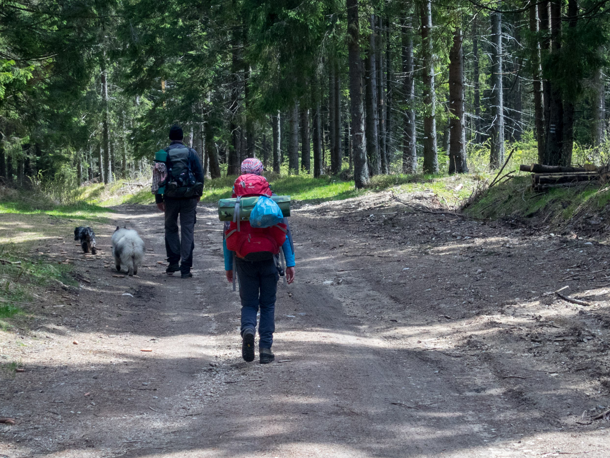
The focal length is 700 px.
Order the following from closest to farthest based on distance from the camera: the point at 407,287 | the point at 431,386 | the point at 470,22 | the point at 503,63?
1. the point at 431,386
2. the point at 407,287
3. the point at 470,22
4. the point at 503,63

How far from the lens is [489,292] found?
10.2 m

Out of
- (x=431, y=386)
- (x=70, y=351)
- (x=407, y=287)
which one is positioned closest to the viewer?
(x=431, y=386)

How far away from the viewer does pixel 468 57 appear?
59.5 metres

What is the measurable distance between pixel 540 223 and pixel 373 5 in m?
15.1

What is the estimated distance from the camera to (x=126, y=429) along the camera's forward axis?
540 centimetres

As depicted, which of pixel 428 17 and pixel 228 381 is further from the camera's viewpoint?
pixel 428 17

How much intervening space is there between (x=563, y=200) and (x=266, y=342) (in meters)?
10.1

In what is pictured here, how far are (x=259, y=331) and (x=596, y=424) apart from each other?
3355 millimetres

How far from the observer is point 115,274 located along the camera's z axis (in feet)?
39.6

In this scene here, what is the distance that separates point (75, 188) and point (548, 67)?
25.2m

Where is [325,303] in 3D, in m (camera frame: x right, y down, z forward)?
(0.30, 1.09, 10.22)

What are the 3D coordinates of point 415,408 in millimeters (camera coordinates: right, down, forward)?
(909, 1473, 5691)

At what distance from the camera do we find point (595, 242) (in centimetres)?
1203

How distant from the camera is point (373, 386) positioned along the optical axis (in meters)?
6.25

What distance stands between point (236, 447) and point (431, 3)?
68.6ft

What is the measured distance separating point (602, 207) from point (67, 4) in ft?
61.5

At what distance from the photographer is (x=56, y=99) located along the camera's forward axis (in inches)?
1059

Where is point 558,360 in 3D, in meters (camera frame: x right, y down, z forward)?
(2.54, 1.31, 6.90)

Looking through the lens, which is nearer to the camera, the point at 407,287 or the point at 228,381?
the point at 228,381

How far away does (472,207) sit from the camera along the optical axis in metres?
18.4

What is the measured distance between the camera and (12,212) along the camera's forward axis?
20.8 m

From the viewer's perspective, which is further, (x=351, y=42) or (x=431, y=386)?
(x=351, y=42)
